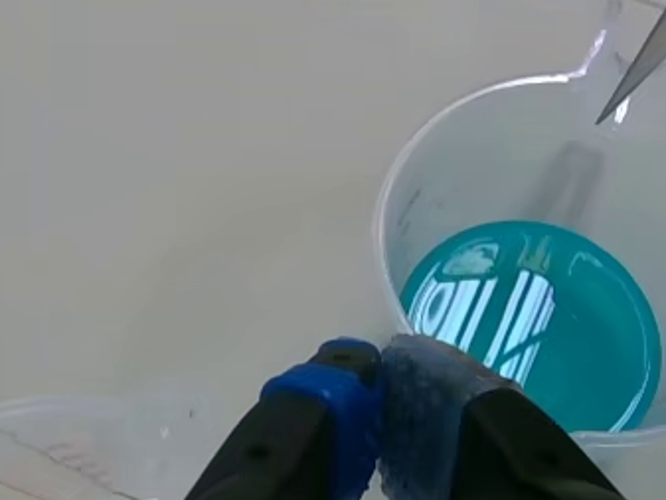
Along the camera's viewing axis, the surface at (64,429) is 16.5 cm out.
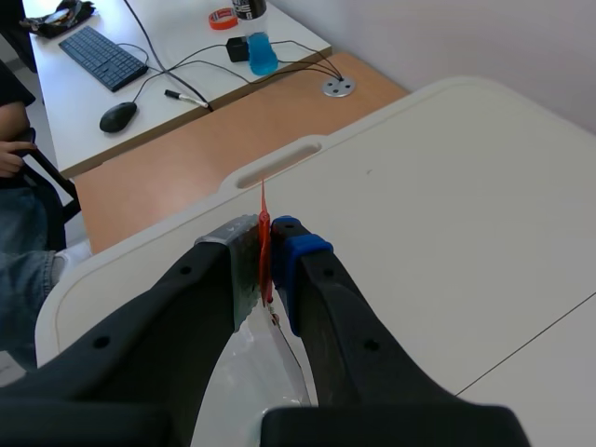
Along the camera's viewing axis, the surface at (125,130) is 84.2 cm out.
